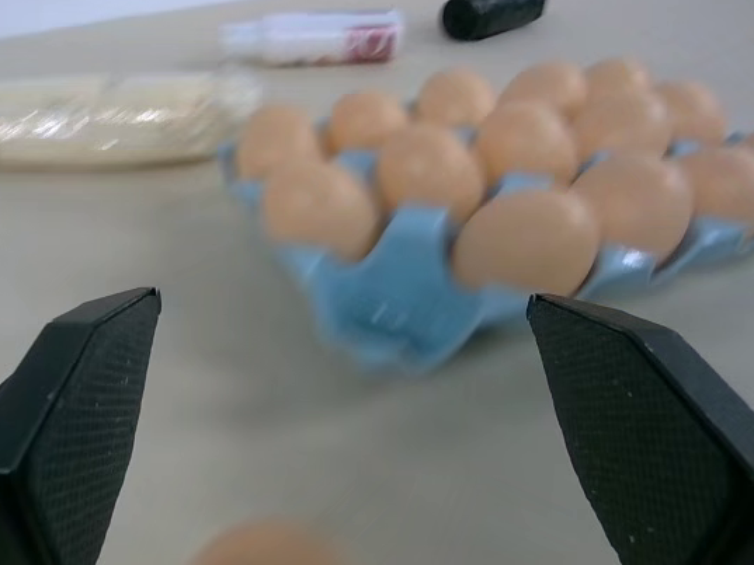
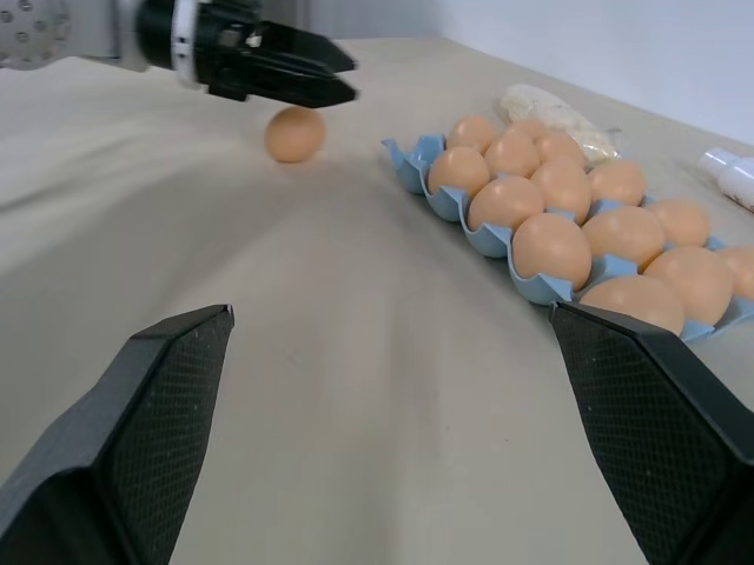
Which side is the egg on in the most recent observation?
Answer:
right
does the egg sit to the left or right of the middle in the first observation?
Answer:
right
